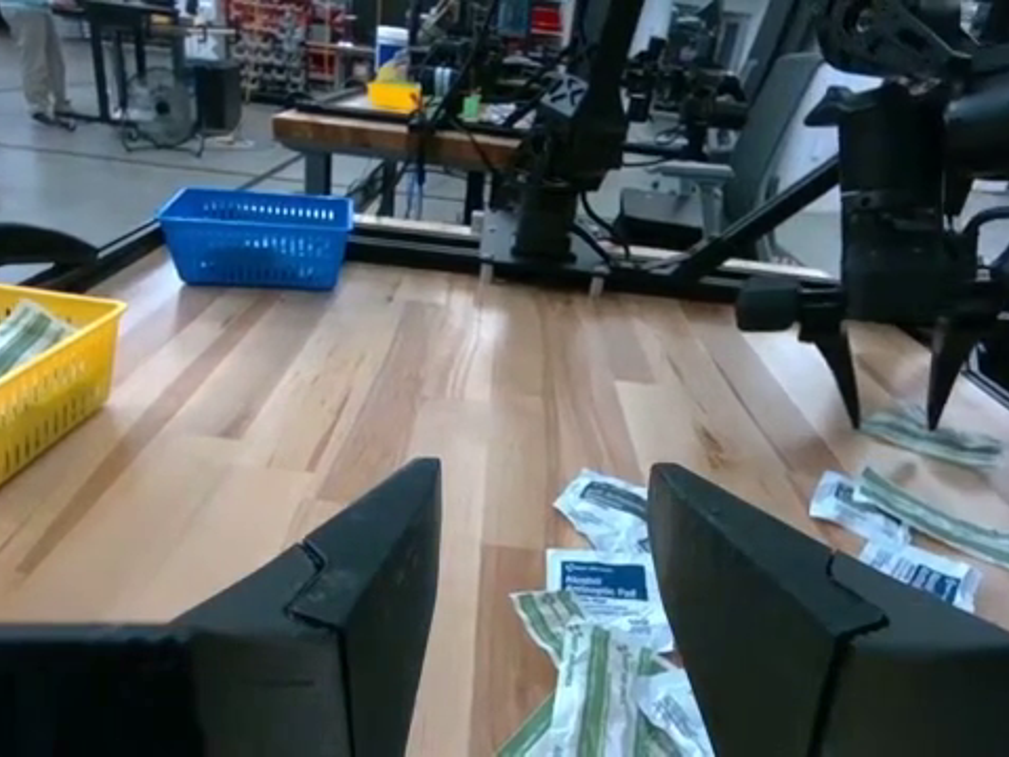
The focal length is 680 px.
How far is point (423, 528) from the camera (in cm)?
8.4
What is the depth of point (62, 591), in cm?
26.6
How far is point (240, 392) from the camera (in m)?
0.424
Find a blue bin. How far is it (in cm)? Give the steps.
Location: (249, 238)
Edges: (165, 234), (344, 244)
Size in the image = sqrt((344 - 165)^2 + (244 - 234)^2) = 179 px
Real size ≈ 14.0 cm
Distance from the camera = focal length * real size / size in the image = 680 * 14.0 / 179 = 53.2 cm
